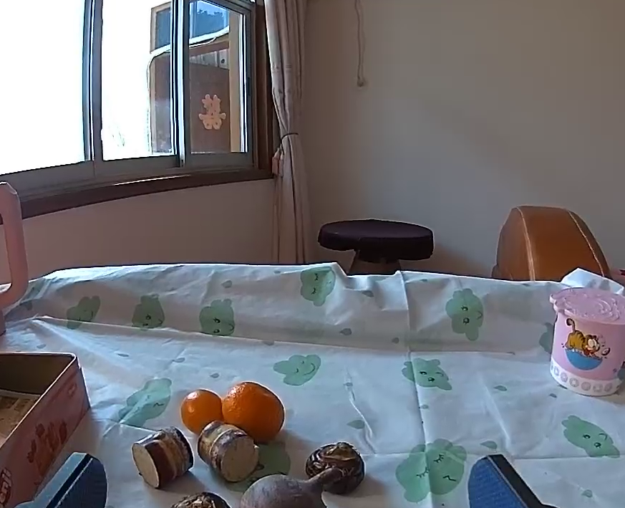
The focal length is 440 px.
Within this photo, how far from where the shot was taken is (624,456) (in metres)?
0.256

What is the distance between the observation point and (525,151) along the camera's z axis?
2.239 metres

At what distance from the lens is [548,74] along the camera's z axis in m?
2.092

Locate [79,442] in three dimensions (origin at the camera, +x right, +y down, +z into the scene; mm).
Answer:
(-180, 139, 281)

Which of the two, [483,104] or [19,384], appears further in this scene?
[483,104]

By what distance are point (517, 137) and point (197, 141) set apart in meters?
1.728

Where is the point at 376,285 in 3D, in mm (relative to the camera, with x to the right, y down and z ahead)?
(76, 37, 519)

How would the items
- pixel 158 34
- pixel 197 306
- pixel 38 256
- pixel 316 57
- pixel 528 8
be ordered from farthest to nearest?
pixel 316 57 → pixel 528 8 → pixel 158 34 → pixel 38 256 → pixel 197 306

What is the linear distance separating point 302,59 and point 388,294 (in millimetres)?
2298

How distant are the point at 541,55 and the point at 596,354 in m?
2.380

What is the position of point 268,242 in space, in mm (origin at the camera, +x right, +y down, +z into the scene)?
(-251, -68, 2543)

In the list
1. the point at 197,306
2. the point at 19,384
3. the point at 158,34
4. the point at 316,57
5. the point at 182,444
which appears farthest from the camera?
the point at 316,57

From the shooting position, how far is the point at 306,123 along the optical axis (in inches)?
105.95

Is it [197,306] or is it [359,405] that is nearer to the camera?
[359,405]

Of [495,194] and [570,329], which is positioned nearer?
[570,329]

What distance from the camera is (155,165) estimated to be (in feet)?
5.963

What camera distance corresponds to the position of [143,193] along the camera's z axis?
1.669 metres

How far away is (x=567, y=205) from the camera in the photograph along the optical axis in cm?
218.9

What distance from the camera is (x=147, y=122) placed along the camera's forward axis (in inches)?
71.19

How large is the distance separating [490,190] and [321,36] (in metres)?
1.402

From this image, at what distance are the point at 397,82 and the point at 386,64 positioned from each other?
13.3cm

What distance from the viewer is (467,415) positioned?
0.331 meters

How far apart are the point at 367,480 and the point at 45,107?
1.600 metres
